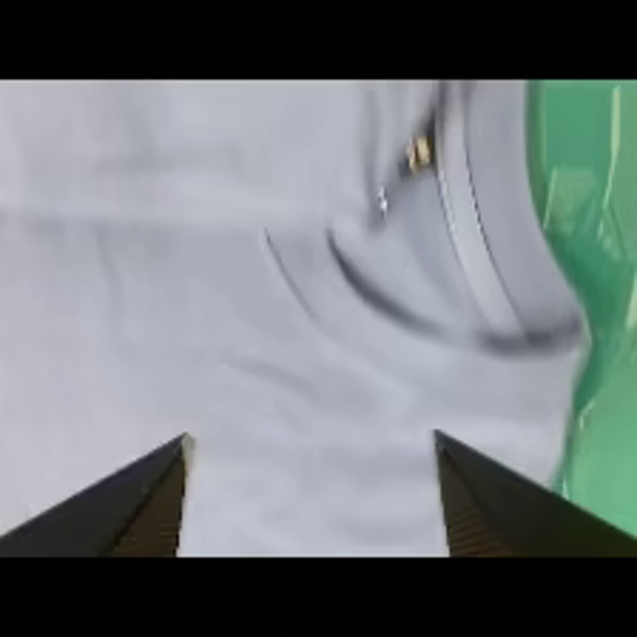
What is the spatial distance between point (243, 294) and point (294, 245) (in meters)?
0.031

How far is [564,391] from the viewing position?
0.241m

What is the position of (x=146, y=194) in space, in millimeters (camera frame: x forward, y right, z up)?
(273, -55, 67)

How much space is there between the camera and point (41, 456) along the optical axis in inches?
13.34

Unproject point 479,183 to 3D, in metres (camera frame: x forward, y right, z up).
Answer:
(0.229, 0.071, 0.060)

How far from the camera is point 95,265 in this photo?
0.292m

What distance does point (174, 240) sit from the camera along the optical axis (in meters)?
0.275

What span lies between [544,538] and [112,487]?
8.3 cm

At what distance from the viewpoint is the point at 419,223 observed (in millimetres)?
240

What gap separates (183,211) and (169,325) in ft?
0.167

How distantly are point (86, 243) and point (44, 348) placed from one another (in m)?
0.060

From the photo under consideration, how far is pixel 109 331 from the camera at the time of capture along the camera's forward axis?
0.985 feet

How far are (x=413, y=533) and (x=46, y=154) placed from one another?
228 millimetres

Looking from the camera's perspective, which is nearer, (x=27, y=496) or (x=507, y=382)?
(x=507, y=382)

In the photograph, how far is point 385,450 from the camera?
273 millimetres

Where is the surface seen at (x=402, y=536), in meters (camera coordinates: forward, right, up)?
(0.282, 0.054, -0.079)

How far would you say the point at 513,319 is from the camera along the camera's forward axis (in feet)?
0.786

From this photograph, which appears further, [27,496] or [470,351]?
[27,496]

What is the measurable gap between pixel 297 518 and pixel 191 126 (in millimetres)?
176

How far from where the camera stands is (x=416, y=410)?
0.861ft
